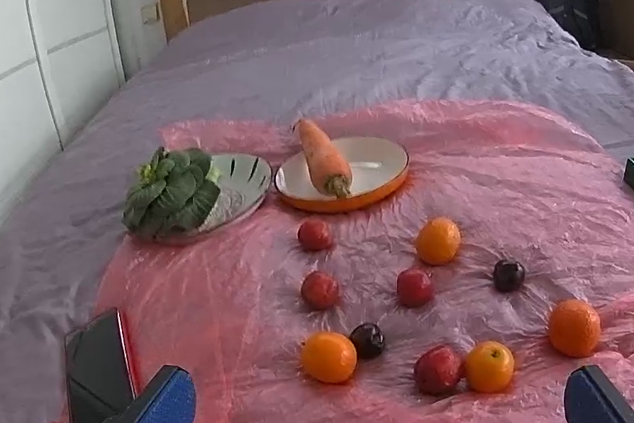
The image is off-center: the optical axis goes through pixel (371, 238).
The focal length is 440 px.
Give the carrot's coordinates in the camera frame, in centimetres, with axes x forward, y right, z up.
49.1, -5.3, 8.3
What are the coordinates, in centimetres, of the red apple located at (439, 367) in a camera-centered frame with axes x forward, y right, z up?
29.5, 4.4, -8.7
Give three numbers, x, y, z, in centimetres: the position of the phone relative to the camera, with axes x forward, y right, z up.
30.9, -23.8, -11.6
